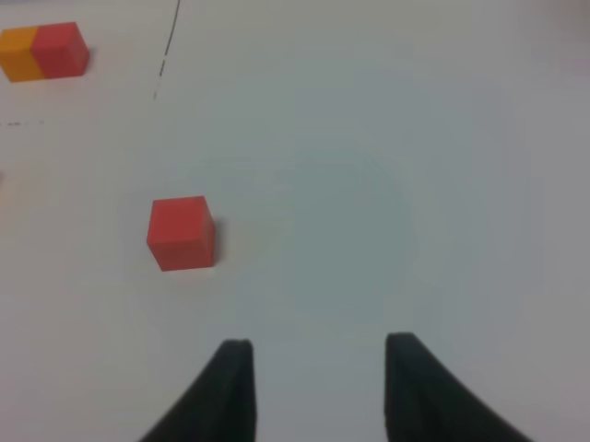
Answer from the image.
Between the spot at pixel (189, 151) and the red cube at (182, 232), the greater distance from the camera belongs to the spot at pixel (189, 151).
The z-distance from the camera to the spot at pixel (460, 155) is four hundred fifty-seven millimetres.
The estimated depth of the spot at pixel (543, 52) from the camera is five hundred thirty-three millimetres.
Between the spot at pixel (197, 206) and the spot at pixel (431, 128), the one lying at greater depth is the spot at pixel (431, 128).
